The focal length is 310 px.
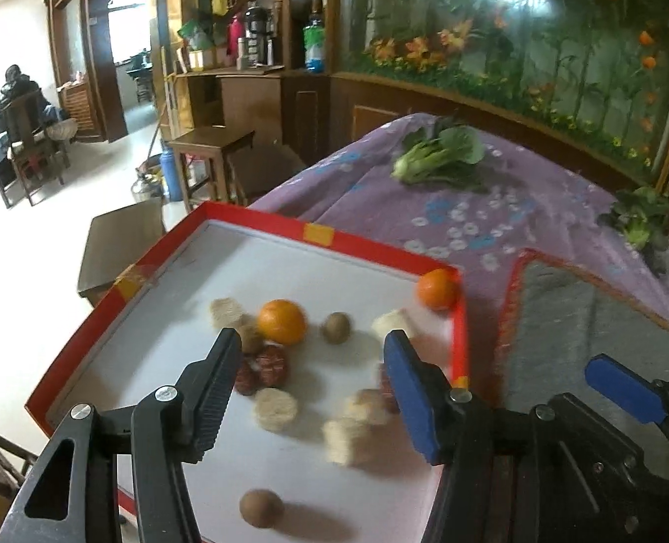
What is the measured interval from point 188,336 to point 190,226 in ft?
0.394

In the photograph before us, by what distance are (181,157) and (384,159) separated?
1254 mm

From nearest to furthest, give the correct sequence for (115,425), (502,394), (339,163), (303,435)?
(115,425) < (303,435) < (502,394) < (339,163)

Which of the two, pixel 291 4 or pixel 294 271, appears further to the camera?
pixel 291 4

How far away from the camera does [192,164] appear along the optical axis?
170.8 cm

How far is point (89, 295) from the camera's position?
1.897ft

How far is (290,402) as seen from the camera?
6.51 inches

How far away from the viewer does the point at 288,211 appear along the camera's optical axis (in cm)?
34.6

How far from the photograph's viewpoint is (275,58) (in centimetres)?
138.3

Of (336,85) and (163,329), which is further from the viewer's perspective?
(336,85)

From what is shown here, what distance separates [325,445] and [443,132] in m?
0.480

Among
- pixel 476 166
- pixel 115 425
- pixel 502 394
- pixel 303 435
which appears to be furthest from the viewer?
pixel 476 166

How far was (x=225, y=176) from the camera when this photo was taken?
125.6 centimetres

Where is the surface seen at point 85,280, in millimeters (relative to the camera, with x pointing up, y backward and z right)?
(-28, -584, -629)

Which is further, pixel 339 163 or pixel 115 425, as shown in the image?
pixel 339 163

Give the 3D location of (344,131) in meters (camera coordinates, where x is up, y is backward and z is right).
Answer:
(0.729, -1.471, 0.060)

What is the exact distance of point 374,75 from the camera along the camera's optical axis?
48.77 inches

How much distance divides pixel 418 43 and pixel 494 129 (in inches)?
20.45

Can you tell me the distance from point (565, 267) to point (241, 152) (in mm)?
1227

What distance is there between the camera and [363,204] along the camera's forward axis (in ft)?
1.239

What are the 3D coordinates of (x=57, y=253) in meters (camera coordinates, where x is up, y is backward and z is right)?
(0.093, -1.267, -1.656)

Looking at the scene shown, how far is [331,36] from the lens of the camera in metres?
1.149

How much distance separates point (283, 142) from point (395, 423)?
1.548 m
